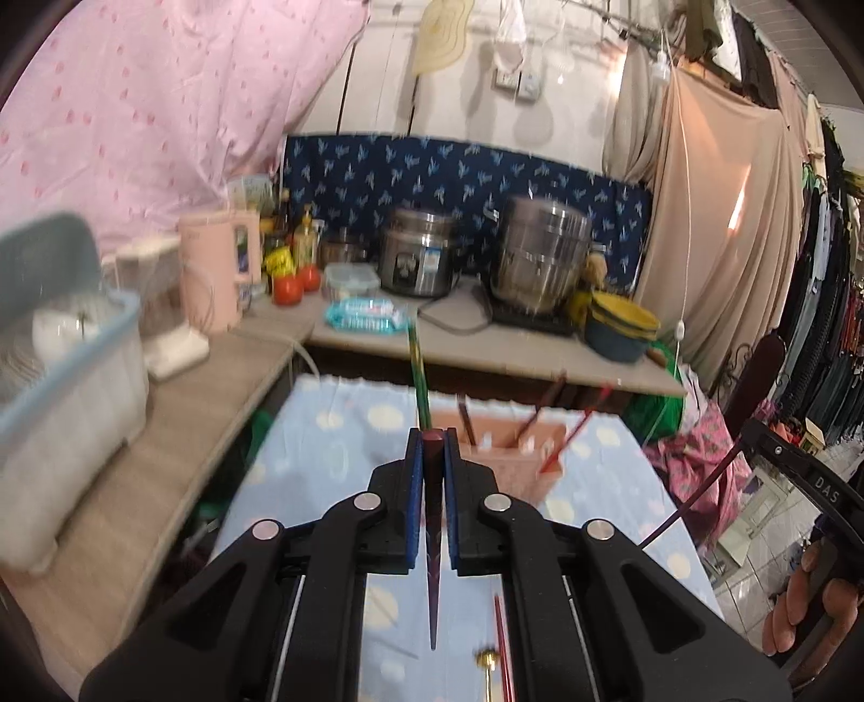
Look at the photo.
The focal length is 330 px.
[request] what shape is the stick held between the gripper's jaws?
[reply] it's long and thin, narrowing to a point at the bottom.
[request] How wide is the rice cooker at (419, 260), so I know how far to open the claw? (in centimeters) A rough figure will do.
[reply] roughly 23 centimeters
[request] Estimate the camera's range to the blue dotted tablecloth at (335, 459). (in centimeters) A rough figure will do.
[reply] roughly 44 centimeters
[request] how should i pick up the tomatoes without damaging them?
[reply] grip gently, don't squeeze
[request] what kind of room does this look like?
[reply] a cluttered home kitchen
